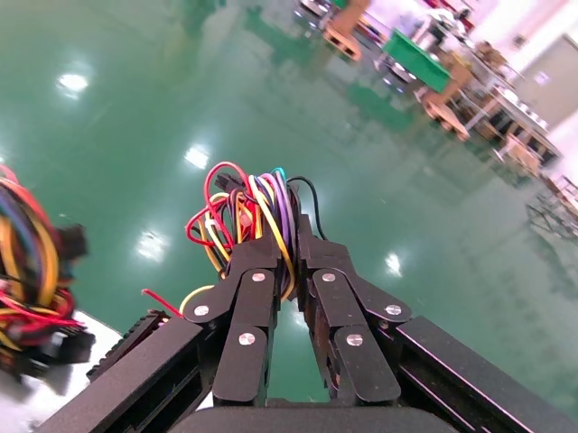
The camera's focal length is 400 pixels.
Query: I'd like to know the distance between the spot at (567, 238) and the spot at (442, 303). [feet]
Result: About 11.0 ft
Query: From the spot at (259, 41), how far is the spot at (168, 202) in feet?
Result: About 7.6 ft
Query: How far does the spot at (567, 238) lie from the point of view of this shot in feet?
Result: About 16.0 ft
